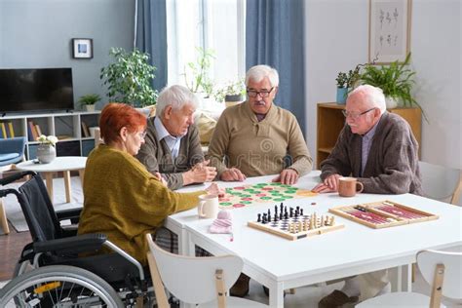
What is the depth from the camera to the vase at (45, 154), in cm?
550.4
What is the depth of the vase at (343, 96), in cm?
450.4
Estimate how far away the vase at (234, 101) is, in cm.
607.0
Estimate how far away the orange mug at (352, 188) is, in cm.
268.6
